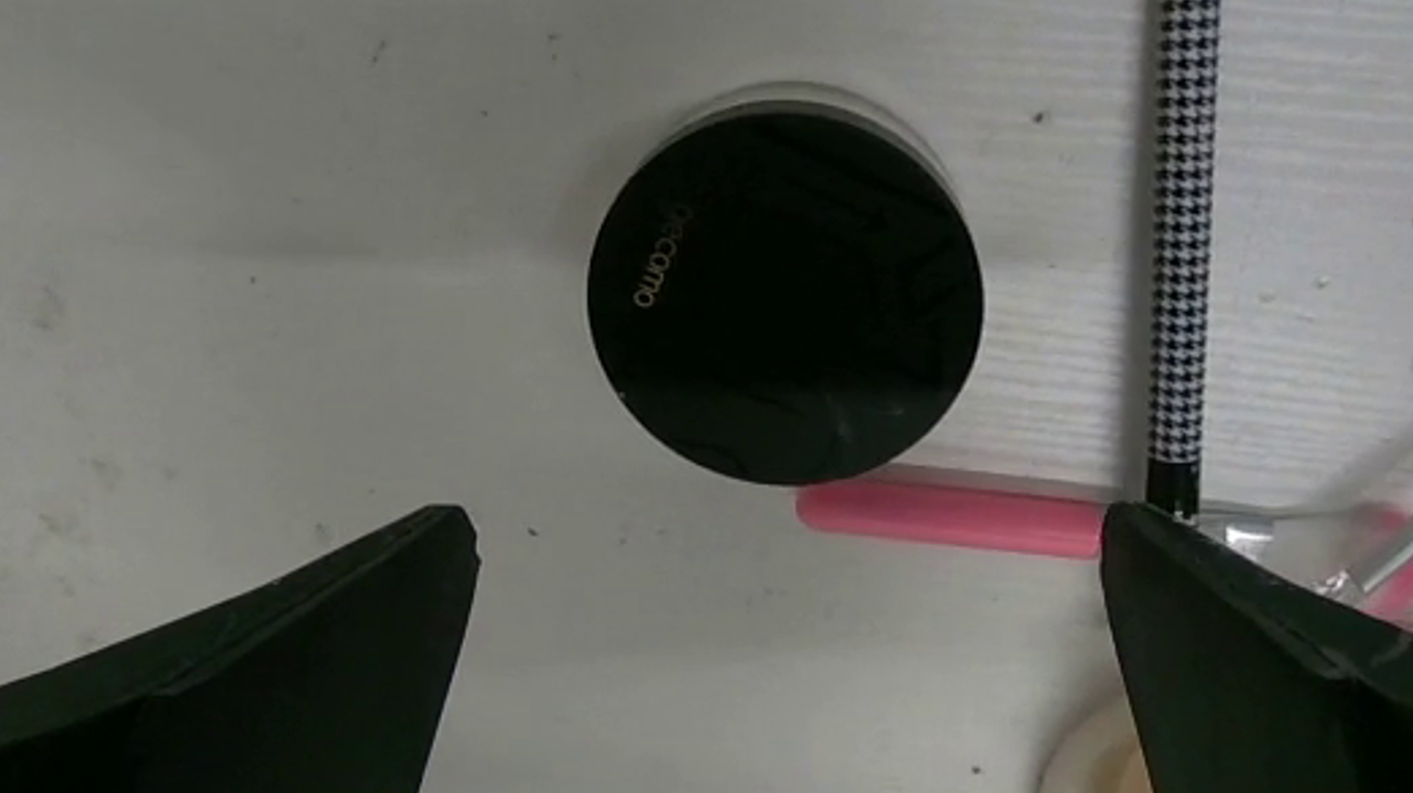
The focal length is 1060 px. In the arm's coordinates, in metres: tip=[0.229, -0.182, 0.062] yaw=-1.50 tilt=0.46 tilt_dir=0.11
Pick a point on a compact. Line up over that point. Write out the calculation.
Compact: at (789, 299)
Going straight down, the gripper lands at: (787, 437)
Offset right in the picture ≈ 0.001 m
Offset up in the picture ≈ 0.024 m
Picture right, in the arm's axes = (cos(yaw), sin(yaw)) = (cos(-1.50), sin(-1.50)) = (0.071, -0.997)
Picture up, in the arm's axes = (-sin(yaw), cos(yaw)) = (0.997, 0.071)
Move = offset right · picture right + offset up · picture up = 0.001 · (0.071, -0.997) + 0.024 · (0.997, 0.071) = (0.024, 0.001) m
New position = tip + move = (0.229, -0.182) + (0.024, 0.001) = (0.253, -0.181) m
Length of the move = √(0.024² + 0.001²) = 0.024 m
Lined up already (within 0.02 m)? 0.024 ≥ 0.02, so no
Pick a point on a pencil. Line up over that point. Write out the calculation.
Pencil: at (1184, 231)
Going straight down, the gripper lands at: (787, 437)
Offset right in the picture ≈ 0.066 m
Offset up in the picture ≈ 0.029 m
Picture right, in the arm's axes = (cos(yaw), sin(yaw)) = (cos(-1.50), sin(-1.50)) = (0.071, -0.997)
Picture up, in the arm's axes = (-sin(yaw), cos(yaw)) = (0.997, 0.071)
Move = offset right · picture right + offset up · picture up = 0.066 · (0.071, -0.997) + 0.029 · (0.997, 0.071) = (0.034, -0.064) m
New position = tip + move = (0.229, -0.182) + (0.034, -0.064) = (0.263, -0.246) m
Length of the move = √(0.034² + (-0.064)²) = 0.072 m
Lined up already (within 0.02 m)? 0.072 ≥ 0.02, so no
